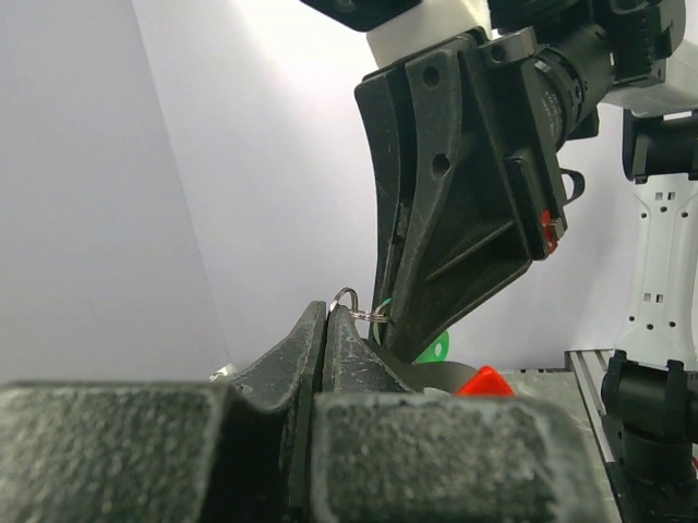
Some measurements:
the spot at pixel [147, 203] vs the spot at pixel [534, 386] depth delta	0.133 m
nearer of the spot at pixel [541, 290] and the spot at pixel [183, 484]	the spot at pixel [183, 484]
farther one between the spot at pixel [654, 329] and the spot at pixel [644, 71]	the spot at pixel [654, 329]
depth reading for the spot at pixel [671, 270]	0.410 m
